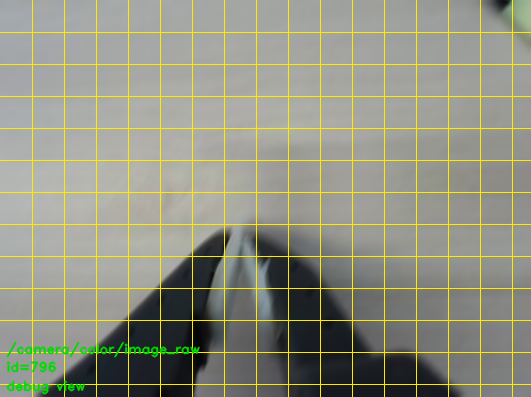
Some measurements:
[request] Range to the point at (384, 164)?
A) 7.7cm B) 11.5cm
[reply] B
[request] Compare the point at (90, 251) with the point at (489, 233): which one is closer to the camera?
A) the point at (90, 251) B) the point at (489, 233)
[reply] B
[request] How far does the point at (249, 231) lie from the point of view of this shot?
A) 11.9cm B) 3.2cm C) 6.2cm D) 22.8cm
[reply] A
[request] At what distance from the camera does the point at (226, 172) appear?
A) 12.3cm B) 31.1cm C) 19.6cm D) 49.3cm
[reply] A
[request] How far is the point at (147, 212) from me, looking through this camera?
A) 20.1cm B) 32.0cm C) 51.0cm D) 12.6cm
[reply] D
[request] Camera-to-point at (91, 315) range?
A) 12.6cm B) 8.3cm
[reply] A
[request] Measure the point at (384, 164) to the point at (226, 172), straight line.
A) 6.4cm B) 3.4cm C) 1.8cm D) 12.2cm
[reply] A
